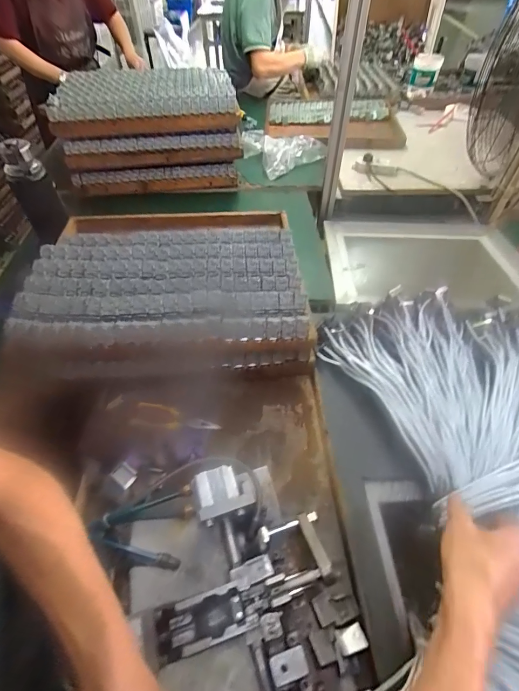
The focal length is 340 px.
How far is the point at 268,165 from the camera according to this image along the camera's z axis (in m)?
1.092

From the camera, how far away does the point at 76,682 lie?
268mm

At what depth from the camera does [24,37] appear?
1.390m

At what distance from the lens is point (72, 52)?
1.404 m

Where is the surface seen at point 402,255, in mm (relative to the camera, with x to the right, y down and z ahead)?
(430, -271, 1027)

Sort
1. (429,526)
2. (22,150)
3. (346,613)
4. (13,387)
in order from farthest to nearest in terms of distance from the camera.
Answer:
(22,150) → (13,387) → (429,526) → (346,613)

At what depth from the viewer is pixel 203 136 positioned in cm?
95.5

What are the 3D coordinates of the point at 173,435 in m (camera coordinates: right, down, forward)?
(-0.143, 0.149, 0.566)

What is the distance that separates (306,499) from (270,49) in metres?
1.705

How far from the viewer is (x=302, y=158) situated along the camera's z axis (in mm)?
1137

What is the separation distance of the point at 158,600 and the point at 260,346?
0.361m

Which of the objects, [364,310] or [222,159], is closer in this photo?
[364,310]

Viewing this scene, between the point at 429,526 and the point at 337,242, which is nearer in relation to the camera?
the point at 429,526

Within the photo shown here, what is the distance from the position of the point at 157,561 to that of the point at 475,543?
0.341 metres

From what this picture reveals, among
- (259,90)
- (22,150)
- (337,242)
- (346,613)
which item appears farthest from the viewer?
(259,90)

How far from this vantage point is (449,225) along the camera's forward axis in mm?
1057

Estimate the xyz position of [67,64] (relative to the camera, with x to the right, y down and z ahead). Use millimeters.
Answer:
(-816, -1195, 1456)

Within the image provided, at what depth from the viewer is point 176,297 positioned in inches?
22.14

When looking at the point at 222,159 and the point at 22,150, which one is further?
the point at 222,159

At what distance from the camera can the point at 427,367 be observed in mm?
589

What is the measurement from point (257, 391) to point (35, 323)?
1.245 ft

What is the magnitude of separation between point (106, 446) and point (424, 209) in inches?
51.76

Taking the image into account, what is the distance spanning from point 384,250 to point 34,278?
901mm
